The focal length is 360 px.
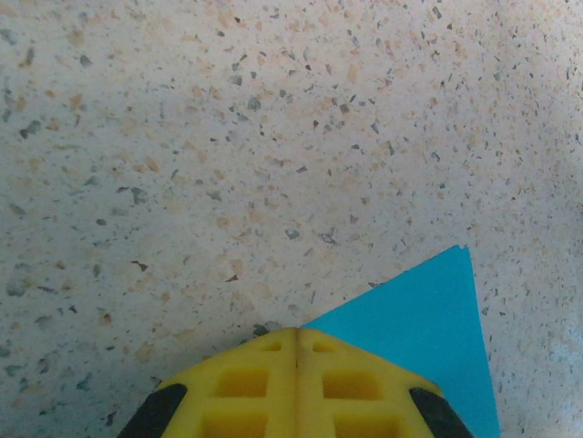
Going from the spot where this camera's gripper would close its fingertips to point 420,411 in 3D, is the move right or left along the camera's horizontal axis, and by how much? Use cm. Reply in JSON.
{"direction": "right", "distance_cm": 2.0}

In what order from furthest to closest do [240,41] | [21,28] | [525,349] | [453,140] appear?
[525,349] → [453,140] → [240,41] → [21,28]

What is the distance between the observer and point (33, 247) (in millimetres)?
68

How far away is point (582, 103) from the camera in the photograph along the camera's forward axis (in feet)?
0.598

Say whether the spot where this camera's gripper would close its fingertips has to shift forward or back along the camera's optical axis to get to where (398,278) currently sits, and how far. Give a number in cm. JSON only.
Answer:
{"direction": "forward", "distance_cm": 2.2}

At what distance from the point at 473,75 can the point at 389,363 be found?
0.118m

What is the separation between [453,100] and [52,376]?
144 millimetres

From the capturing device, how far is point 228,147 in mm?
87

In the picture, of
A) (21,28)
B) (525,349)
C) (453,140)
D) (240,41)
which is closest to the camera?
(21,28)

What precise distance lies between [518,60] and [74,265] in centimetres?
18.2

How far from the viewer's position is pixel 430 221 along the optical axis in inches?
4.86

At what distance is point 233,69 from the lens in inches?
3.47

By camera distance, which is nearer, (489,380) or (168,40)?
(168,40)

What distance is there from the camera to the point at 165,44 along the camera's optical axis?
0.080 m

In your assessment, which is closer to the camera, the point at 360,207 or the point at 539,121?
the point at 360,207

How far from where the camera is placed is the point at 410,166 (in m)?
0.119

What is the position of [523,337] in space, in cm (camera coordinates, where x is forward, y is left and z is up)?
(15.3, -10.1, -5.2)

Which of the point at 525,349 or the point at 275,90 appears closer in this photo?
the point at 275,90

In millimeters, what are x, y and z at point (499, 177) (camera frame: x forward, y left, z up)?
(145, -86, 17)

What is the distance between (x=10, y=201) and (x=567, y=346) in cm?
22.7

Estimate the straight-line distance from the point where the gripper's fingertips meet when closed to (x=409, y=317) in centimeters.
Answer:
4.4

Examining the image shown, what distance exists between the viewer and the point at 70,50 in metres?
0.071

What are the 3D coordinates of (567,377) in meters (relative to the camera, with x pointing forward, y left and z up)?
(0.172, -0.136, -0.078)

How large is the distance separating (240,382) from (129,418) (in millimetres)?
26

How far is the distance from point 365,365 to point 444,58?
0.112m

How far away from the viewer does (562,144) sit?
6.75 inches

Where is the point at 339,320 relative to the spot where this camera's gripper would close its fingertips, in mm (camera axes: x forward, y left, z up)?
(10, -13, 5)
